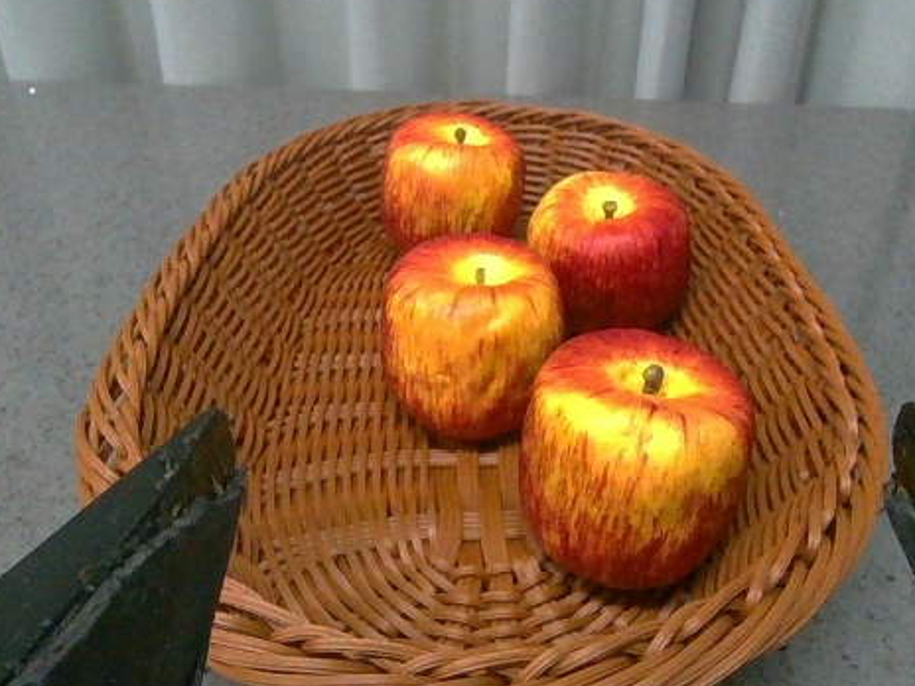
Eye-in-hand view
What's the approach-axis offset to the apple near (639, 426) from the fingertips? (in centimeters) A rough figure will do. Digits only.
7
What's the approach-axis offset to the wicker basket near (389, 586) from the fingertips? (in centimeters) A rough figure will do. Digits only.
7
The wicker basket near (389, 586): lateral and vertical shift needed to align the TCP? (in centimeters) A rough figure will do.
left 4 and down 14
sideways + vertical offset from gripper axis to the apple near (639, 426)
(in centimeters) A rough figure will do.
right 3 and down 7
